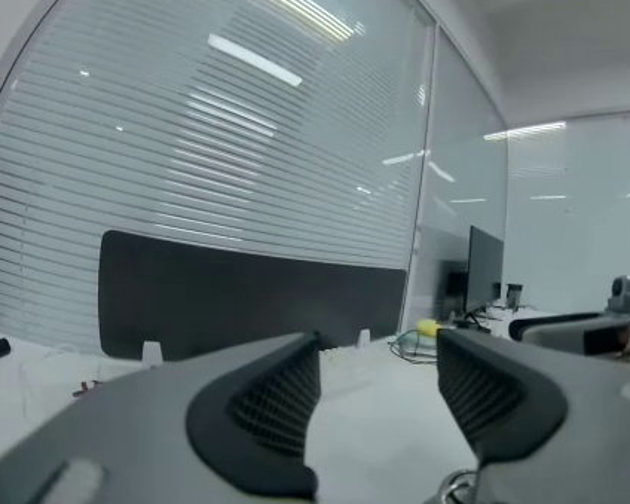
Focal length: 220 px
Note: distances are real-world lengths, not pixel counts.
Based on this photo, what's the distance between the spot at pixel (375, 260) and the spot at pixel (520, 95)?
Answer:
195.2 cm.
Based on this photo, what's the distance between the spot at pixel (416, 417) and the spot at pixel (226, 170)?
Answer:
61.0 cm.
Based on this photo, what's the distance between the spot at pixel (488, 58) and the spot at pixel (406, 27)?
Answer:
110.9 cm.
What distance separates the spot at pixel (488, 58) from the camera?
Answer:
99.1 cm.
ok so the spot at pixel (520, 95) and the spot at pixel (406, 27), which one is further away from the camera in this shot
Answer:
The spot at pixel (520, 95).
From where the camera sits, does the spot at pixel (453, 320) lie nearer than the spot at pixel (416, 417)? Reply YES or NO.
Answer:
NO.
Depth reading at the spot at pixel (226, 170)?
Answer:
46.0 cm.
